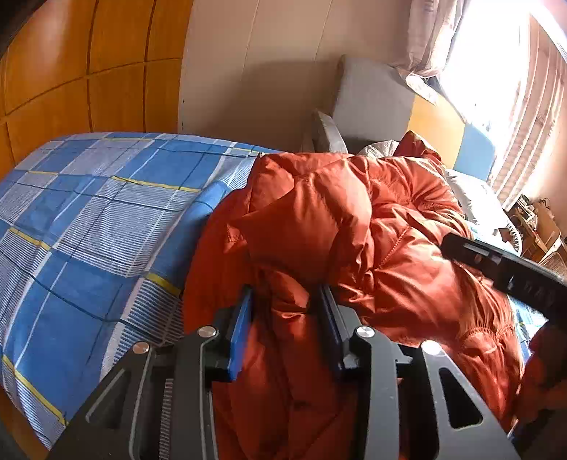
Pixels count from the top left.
The real-world distance between the point at 314,70 and the point at 241,106 is approximately 48 centimetres.
The real-world distance between the point at 301,303 and the point at 299,235 is approximately 3 centimetres.
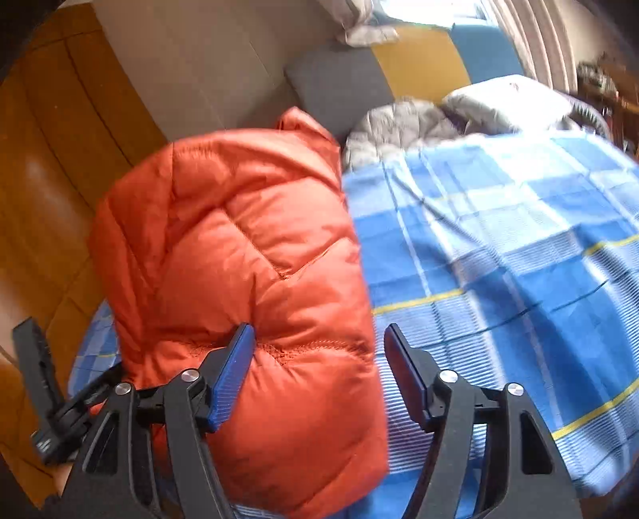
The real-world distance between the point at 520,358 and the point at 220,405 is approximately 21 centimetres.
The real-world distance between the point at 280,108 and the point at 452,213 is approximately 125 centimetres.
